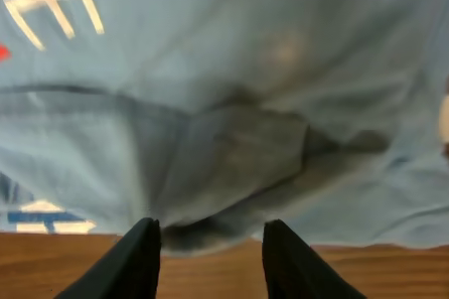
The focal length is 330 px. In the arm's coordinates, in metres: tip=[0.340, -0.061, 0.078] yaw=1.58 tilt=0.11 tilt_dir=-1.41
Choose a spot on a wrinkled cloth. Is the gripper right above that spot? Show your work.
Wrinkled cloth: at (226, 116)
Spot straight below the gripper: (225, 131)
Gap right in the image ≈ 0.000 m
Gap up in the image ≈ 0.006 m
Image right, in the arm's axes = (cos(yaw), sin(yaw)) = (cos(1.58), sin(1.58)) = (-0.009, 1.000)
Image up, in the arm's axes = (-sin(yaw), cos(yaw)) = (-1.000, -0.009)
Move = gap right × image right + gap up × image up = 0.000 × (-0.009, 1.000) + 0.006 × (-1.000, -0.009) = (-0.006, 0.000) m
Goal = tip + move = (0.340, -0.061) + (-0.006, 0.000) = (0.334, -0.061) m
Length of the move = √((-0.006)² + 0.000²) = 0.006 m
Lined up (within 0.02 m)? 0.006 < 0.02, so yes
